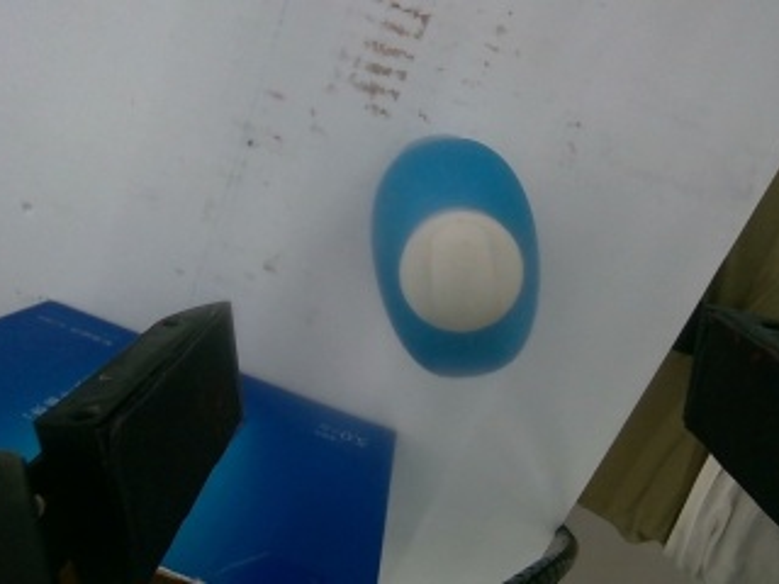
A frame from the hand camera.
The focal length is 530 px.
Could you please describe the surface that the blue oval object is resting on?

It is resting on a white surface with some brownish marks and small dark specks.

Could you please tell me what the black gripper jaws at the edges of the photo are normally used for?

They are normally used for grasping and holding objects.

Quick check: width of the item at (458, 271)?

Around 31 mm.

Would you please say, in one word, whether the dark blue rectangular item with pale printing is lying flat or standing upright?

Flat

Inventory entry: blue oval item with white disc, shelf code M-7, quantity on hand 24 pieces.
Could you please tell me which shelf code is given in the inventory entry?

The shelf code given in the entry is M-7.

